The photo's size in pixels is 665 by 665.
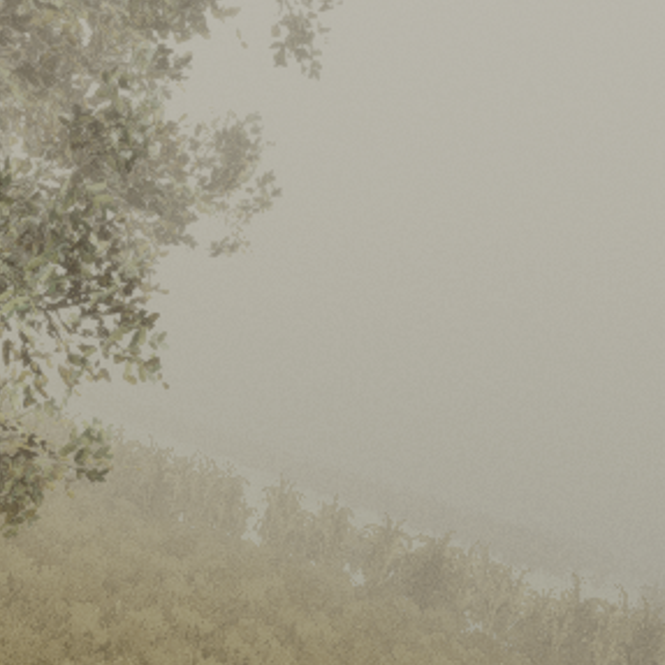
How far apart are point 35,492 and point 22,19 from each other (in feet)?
14.0

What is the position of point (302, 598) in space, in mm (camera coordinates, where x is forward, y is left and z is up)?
(12877, 626, -4633)

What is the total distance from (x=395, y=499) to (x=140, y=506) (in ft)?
91.8

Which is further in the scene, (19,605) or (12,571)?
(12,571)

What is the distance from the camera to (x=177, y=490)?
17986 mm

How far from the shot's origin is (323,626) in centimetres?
1059

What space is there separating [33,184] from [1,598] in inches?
211

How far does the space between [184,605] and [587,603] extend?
31.6 ft

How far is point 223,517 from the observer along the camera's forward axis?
17207 mm

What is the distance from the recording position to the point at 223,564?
525 inches

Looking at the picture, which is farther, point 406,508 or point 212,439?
point 212,439

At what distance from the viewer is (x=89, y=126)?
6.04 metres

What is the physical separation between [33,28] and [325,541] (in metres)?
13.2

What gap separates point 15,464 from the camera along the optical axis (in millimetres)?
6728

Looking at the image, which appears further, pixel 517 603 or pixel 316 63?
pixel 517 603

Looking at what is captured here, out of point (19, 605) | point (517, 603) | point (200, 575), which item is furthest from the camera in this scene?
point (517, 603)

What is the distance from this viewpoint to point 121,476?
57.5ft

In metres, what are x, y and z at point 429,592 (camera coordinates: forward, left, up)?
(16.14, -1.91, -5.52)

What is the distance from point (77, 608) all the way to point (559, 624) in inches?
423

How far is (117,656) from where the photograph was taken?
768 cm

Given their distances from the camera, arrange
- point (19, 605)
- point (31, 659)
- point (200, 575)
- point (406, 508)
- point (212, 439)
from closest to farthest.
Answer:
point (31, 659)
point (19, 605)
point (200, 575)
point (406, 508)
point (212, 439)

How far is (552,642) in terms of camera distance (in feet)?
50.8
